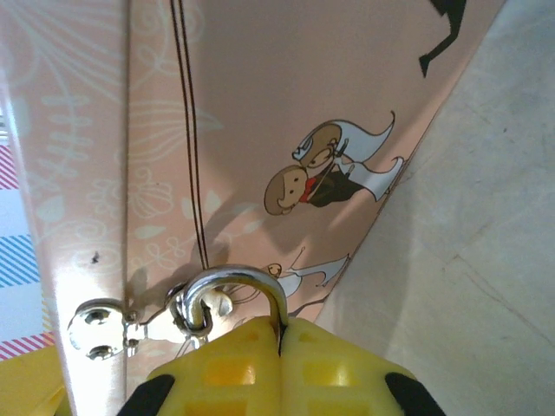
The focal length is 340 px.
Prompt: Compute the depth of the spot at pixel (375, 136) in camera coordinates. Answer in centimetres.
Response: 7.7 cm

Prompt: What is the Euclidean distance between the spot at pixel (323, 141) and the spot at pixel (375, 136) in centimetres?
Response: 1.4 cm

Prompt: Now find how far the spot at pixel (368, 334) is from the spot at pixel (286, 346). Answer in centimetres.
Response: 4.7 cm

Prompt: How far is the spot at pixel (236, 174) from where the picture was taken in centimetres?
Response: 6.6 cm

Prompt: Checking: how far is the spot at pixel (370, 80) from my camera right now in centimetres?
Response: 6.6 cm

